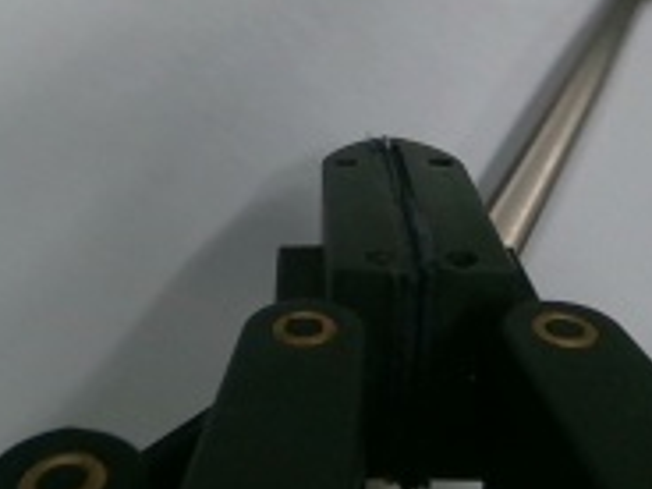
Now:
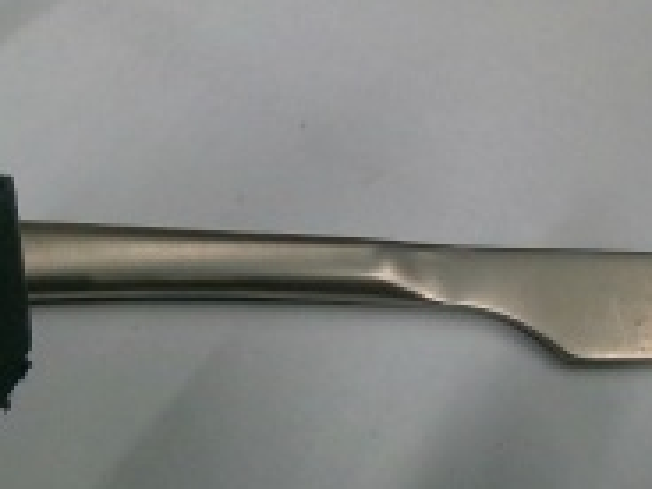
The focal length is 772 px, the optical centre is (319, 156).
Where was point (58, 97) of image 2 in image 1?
out of view
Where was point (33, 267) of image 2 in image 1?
out of view
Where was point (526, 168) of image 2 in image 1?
out of view
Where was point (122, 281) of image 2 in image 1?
out of view
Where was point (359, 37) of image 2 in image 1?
out of view
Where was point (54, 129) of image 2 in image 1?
out of view
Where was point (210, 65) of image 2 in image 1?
out of view
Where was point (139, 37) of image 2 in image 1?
out of view
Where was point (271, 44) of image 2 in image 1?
out of view
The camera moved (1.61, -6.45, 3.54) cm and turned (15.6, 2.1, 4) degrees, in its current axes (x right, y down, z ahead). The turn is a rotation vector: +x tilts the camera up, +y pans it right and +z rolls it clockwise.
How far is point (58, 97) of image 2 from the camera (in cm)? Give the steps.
Same point in image 1: out of view, so can't triangulate
Depth by eye ≈ 15.8 cm
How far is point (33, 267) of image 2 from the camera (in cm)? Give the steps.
Same point in image 1: out of view, so can't triangulate
Depth by eye ≈ 13.3 cm
